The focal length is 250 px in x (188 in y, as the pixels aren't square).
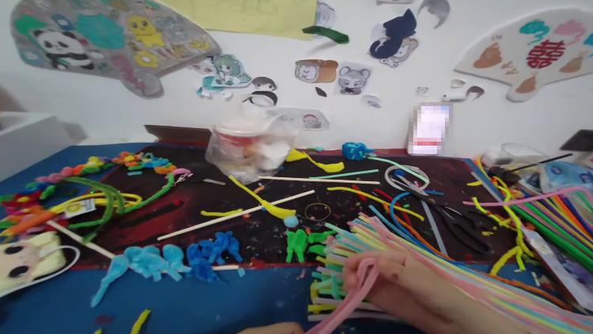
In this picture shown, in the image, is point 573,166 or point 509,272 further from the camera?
point 573,166

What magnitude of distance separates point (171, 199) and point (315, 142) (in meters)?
0.324

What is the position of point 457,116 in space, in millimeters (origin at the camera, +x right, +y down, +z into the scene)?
(369, -150, 515)

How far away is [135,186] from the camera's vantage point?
1.479ft

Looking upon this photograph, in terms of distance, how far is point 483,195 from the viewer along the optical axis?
0.476 meters

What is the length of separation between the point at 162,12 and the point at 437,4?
1.450 ft

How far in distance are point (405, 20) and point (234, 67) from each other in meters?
0.323

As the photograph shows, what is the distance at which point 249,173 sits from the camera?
0.468m

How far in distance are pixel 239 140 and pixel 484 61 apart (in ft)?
1.631

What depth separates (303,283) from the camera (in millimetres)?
337

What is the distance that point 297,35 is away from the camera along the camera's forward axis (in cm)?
39.4

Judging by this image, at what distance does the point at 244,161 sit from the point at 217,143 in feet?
0.196

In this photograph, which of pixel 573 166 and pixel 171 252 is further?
pixel 573 166

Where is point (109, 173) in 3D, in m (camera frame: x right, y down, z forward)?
(-0.309, 0.009, 0.474)

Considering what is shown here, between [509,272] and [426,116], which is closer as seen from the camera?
[509,272]

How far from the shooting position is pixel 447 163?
0.538 m

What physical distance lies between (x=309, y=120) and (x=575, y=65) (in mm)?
570

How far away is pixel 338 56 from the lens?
41.8 cm

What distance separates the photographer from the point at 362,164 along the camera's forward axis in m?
0.531

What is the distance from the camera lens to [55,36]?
42.1 centimetres

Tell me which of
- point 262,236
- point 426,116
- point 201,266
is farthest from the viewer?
point 426,116

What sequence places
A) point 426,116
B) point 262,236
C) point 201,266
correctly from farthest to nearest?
point 426,116 → point 262,236 → point 201,266

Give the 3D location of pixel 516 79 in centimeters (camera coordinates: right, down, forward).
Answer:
(45.2, -23.6, 43.0)
